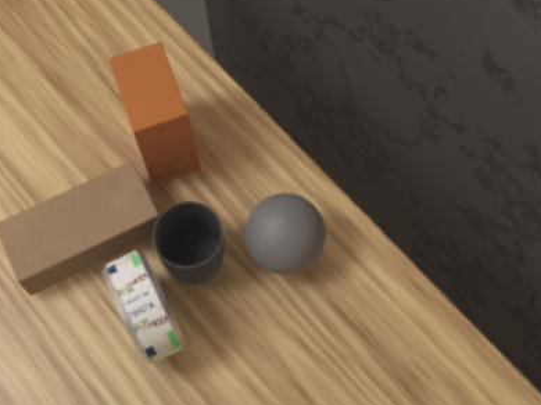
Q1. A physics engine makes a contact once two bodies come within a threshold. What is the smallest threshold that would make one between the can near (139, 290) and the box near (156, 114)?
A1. 8 cm

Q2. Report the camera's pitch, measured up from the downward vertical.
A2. 22°

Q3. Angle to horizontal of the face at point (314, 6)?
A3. 90°

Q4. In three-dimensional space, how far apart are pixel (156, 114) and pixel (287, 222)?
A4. 13 cm

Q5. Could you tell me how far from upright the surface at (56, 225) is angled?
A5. 90°

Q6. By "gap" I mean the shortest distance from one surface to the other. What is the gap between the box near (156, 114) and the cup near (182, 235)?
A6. 5 cm

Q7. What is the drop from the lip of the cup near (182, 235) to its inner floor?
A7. 6 cm

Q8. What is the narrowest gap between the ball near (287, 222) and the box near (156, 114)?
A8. 7 cm

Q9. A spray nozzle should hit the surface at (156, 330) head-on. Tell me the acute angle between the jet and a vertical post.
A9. 46°

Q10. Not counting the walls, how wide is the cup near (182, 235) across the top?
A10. 5 cm

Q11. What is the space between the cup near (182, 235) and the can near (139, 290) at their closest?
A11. 1 cm

